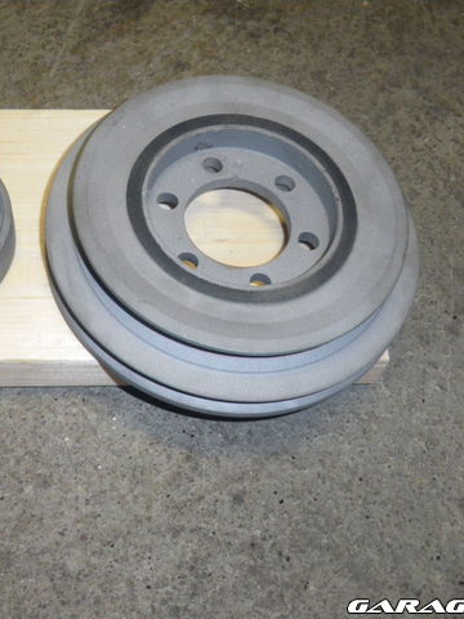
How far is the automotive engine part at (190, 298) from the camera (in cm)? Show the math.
Endpoints: (42, 242), (418, 242)
Physical size ≈ 16.2 cm
Size in the image = 418 - 42 = 376 px
Focal length ≈ 860 px
Depth = focal length * physical size / size in the image = 860 * 16.2 / 376 = 37.1 cm
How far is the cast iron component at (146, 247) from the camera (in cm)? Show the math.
Endpoints: (42, 242), (418, 242)
Physical size ≈ 16.2 cm
Size in the image = 418 - 42 = 376 px
Depth = focal length * physical size / size in the image = 860 * 16.2 / 376 = 37.1 cm
